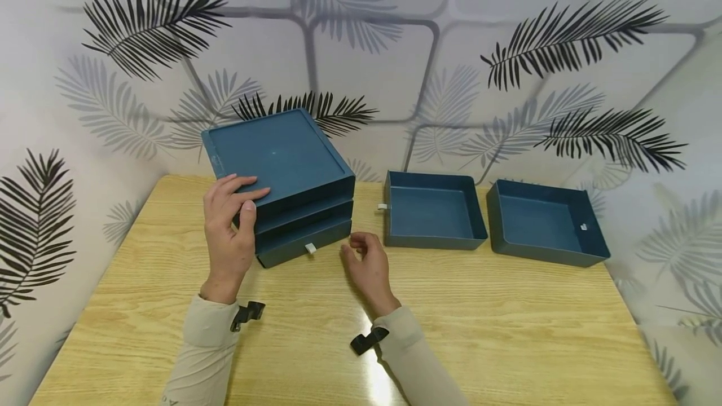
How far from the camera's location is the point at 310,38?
17.34 inches

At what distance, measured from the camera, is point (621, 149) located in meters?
0.57

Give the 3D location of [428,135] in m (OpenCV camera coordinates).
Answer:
(0.142, -0.154, 0.600)

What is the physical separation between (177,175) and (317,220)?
1.402 ft

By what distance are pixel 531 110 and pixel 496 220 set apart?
260 mm

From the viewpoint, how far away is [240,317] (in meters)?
0.40

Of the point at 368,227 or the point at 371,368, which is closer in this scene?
the point at 371,368

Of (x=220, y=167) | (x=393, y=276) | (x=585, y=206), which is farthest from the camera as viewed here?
(x=585, y=206)

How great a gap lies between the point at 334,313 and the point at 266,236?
0.20 metres

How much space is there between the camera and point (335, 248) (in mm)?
603

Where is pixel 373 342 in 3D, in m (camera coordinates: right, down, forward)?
(0.023, 0.247, 0.468)

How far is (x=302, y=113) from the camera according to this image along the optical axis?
1.729 feet

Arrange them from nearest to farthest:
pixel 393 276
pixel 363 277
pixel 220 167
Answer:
pixel 220 167
pixel 363 277
pixel 393 276

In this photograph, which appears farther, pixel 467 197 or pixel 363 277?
pixel 467 197

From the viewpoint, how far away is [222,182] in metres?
0.41

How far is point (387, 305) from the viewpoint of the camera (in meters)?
0.48

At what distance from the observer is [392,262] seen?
0.59 meters

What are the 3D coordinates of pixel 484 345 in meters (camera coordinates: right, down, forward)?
(0.219, 0.275, 0.510)

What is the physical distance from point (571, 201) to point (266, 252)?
0.69 meters

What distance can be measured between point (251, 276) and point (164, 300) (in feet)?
0.52

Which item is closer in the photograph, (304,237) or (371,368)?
(371,368)

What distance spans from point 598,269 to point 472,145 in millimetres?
384

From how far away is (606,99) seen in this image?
20.17 inches
